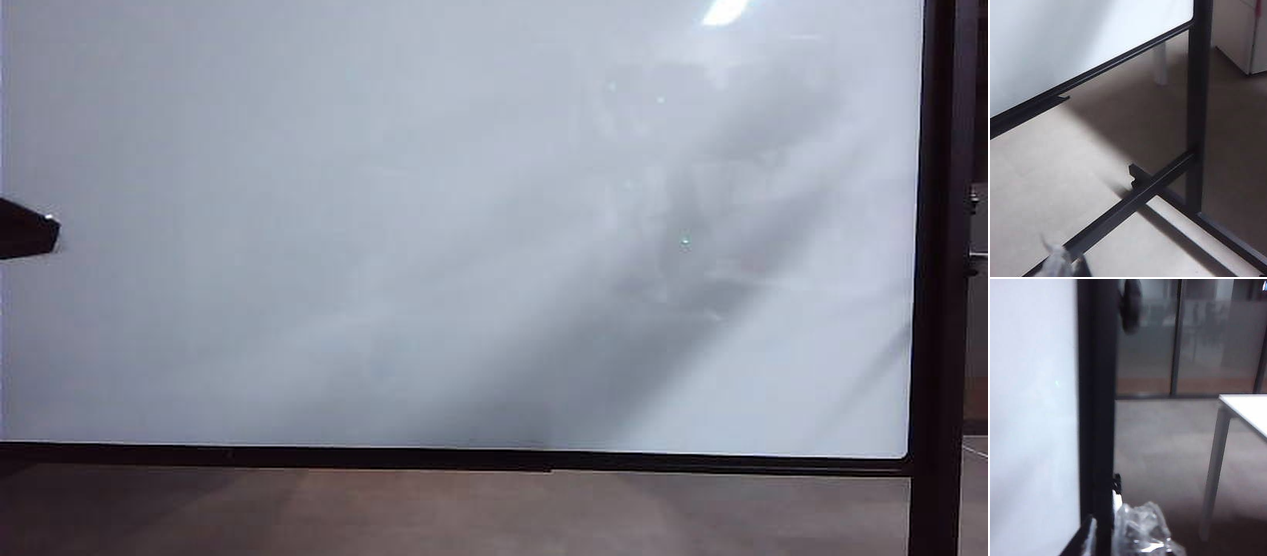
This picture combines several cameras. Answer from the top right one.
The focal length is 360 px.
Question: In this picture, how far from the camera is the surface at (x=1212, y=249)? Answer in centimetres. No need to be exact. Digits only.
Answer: 108

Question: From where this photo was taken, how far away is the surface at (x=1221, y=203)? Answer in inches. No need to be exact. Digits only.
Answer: 48

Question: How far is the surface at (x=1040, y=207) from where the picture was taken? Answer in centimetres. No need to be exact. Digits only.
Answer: 128

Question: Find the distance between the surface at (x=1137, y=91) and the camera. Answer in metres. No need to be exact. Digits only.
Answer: 1.81

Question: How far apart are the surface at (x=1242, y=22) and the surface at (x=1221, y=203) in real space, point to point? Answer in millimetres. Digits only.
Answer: 934

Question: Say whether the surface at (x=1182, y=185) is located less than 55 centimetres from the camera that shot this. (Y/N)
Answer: N

